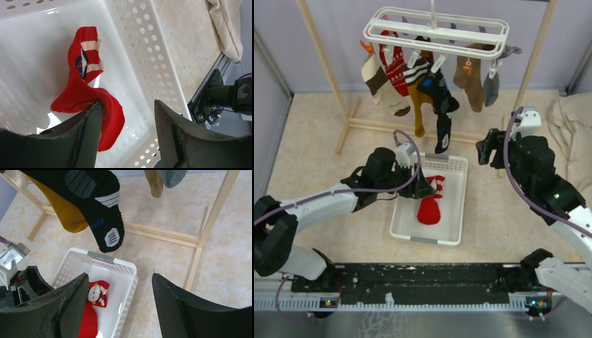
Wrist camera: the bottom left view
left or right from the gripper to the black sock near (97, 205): Left
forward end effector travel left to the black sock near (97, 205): 194 mm
